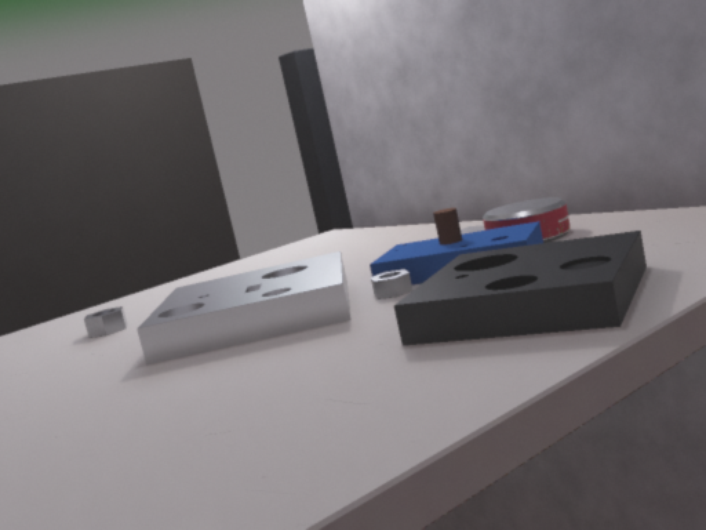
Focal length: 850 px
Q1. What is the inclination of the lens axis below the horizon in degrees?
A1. 9 deg

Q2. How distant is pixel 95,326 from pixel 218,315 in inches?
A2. 9.1 inches

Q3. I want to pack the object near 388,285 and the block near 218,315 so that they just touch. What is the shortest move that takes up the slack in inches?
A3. 0.9 inches

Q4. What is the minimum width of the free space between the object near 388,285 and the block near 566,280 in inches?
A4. 2.2 inches

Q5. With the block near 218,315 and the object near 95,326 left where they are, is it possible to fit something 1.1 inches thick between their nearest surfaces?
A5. yes

